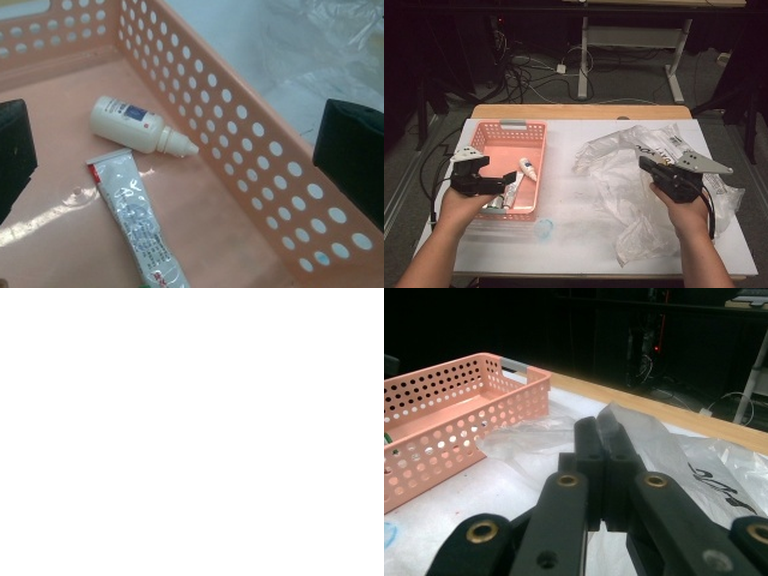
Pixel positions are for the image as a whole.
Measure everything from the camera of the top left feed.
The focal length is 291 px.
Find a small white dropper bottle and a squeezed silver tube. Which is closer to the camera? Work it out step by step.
Small white dropper bottle: pixel (133, 123), depth ~ 20.6 cm
Squeezed silver tube: pixel (139, 224), depth ~ 18.4 cm
Comparison: 18.4 < 20.6
Closer to the camera: squeezed silver tube
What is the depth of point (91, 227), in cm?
18.9
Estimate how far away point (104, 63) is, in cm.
28.0
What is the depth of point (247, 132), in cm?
18.0
